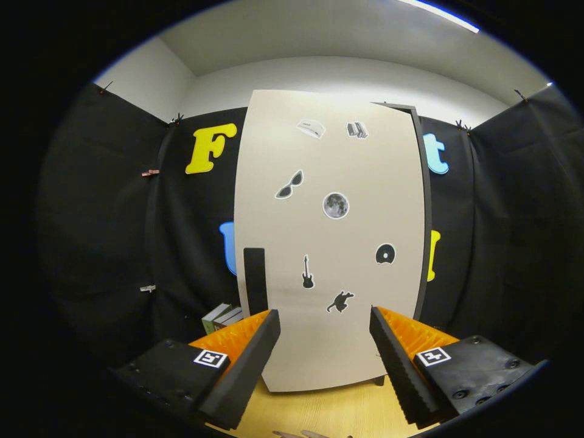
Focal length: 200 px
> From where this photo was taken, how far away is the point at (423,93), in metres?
0.761 m
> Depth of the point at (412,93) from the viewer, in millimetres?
777 mm
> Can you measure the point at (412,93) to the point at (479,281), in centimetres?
126.3 cm
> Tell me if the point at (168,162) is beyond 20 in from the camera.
Yes
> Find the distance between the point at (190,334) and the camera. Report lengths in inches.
31.5 in
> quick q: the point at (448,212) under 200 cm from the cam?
Yes
